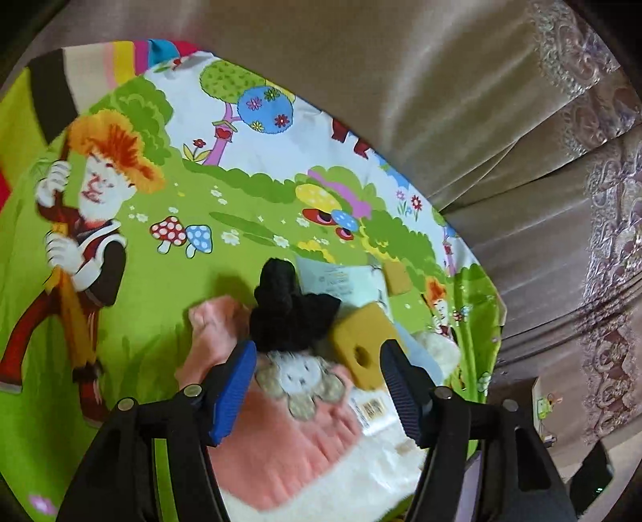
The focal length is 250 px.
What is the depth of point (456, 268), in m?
0.590
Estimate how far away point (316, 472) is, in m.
0.121
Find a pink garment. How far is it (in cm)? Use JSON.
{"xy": [281, 442], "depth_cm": 11.7}
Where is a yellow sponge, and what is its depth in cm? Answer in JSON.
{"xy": [365, 345], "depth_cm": 19.2}
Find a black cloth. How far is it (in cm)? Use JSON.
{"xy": [287, 313], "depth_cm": 16.6}
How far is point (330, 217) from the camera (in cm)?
37.0
